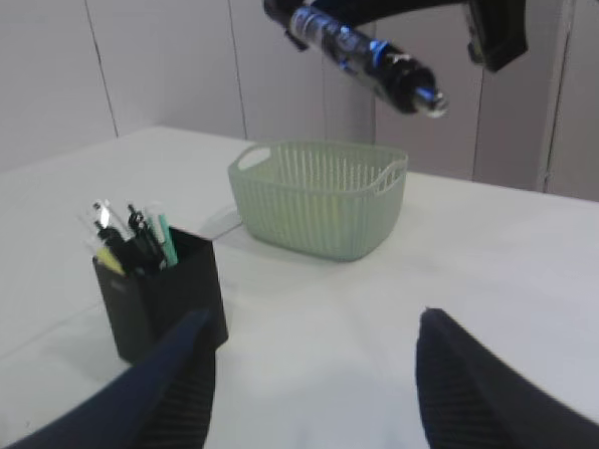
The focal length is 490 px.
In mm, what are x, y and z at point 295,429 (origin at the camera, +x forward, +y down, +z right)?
(368, 150, -3)

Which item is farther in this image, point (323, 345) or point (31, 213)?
point (31, 213)

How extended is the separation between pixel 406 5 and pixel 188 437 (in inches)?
10.88

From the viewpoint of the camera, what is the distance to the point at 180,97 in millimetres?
1241

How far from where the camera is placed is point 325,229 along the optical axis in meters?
0.553

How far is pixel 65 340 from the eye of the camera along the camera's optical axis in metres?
0.492

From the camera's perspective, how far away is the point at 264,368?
43.0 cm

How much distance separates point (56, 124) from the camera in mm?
1037

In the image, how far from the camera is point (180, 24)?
1.192 meters

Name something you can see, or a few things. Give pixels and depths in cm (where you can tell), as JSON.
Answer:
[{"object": "held pen", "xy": [366, 55]}, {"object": "pen holder", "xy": [161, 290], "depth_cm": 38.9}, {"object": "green basket", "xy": [320, 196], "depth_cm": 53.1}]

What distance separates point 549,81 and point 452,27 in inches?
14.41

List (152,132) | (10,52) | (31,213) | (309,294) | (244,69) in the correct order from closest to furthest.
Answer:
(309,294), (31,213), (10,52), (152,132), (244,69)

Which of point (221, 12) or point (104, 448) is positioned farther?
point (221, 12)

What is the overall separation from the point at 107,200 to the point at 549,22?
4.381 ft

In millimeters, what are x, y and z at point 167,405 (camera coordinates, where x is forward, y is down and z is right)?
(86, 31, -23)

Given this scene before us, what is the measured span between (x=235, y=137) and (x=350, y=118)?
0.582 metres

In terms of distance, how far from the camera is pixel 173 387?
0.090 m

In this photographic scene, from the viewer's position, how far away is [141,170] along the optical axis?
92.7 cm
